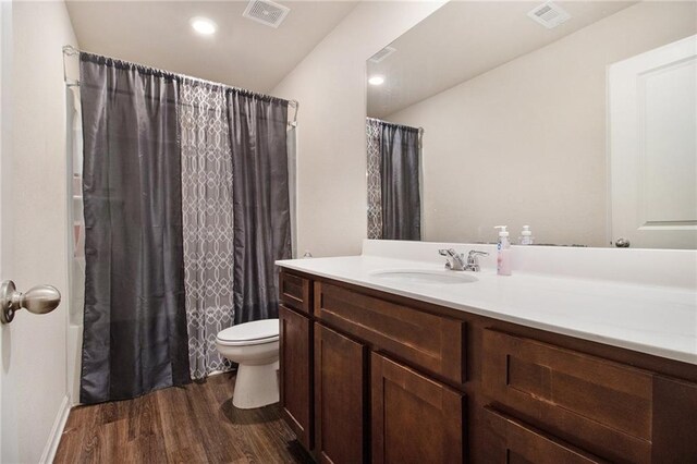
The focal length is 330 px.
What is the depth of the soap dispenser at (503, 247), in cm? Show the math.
Edge pixels: (502, 225), (504, 275)
Physical size ~ 18.6 cm
Size in pixels = sqrt((504 - 502)**2 + (275 - 225)**2) = 50 px
Depth = focal length * physical size / size in pixels = 330 * 18.6 / 50 = 122.8 cm
